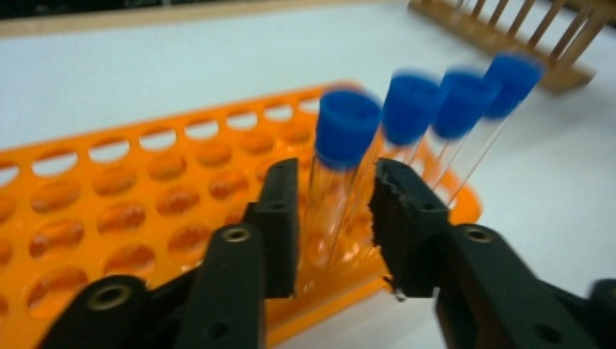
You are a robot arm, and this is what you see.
point (584, 247) rearward offset from point (147, 250): 0.083 metres.
point (544, 53) rearward offset from point (307, 73): 0.062 metres.
point (410, 41) rearward offset from point (66, 223): 0.269 metres.
range to point (395, 182): 0.086 metres.
point (395, 182)–point (544, 53) distance: 0.419 metres.
point (410, 41) to point (147, 250) dist: 0.386 metres.
